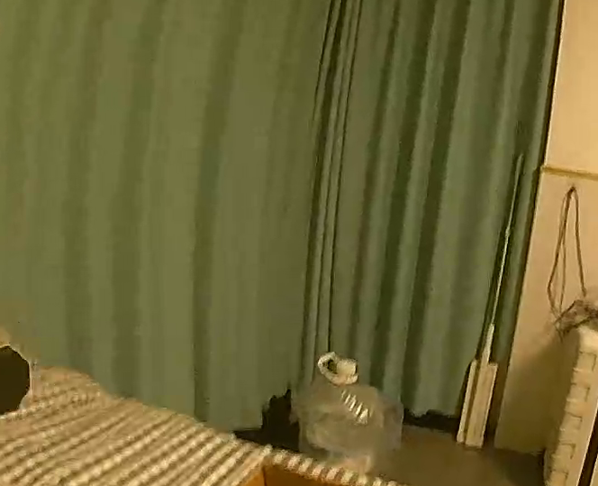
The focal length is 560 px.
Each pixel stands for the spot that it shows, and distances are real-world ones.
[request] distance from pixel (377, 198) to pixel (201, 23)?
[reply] 1.09 m
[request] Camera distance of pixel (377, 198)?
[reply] 2.33 m
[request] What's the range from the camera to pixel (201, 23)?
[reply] 1.60 m
